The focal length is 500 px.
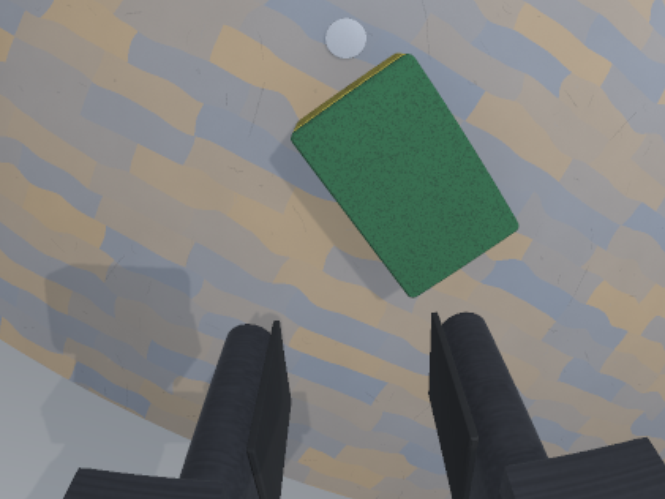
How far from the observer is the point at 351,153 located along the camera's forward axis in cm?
19.3

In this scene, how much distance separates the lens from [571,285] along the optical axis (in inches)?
10.19

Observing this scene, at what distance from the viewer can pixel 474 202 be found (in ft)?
0.662

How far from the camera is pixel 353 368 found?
0.278 meters

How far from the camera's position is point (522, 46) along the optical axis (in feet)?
0.683

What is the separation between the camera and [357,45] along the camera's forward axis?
207 millimetres

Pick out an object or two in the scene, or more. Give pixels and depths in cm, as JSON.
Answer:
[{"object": "coin", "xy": [346, 38], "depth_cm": 20.6}, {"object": "sponge", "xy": [405, 174], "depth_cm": 19.7}]

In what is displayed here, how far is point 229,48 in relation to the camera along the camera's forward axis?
0.209 meters

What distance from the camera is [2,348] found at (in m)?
0.583
